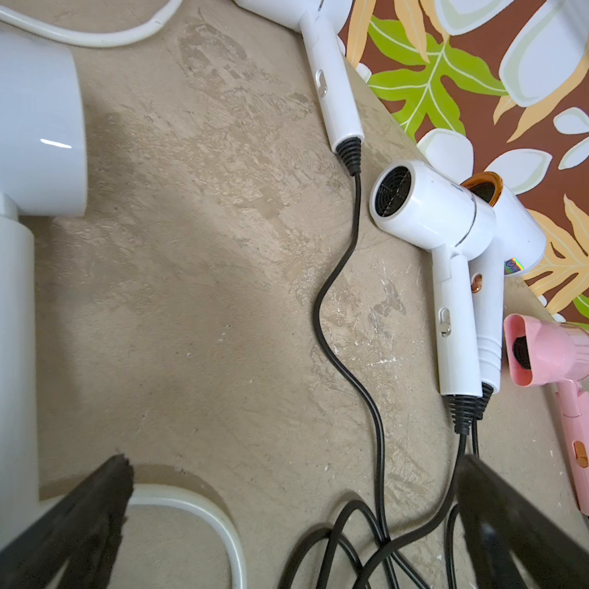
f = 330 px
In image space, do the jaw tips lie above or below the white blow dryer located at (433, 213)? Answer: Below.
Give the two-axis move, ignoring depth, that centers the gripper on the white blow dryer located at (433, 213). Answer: Right 12.1cm, then up 1.1cm.
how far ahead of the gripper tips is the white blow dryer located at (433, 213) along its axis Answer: 22.9cm.
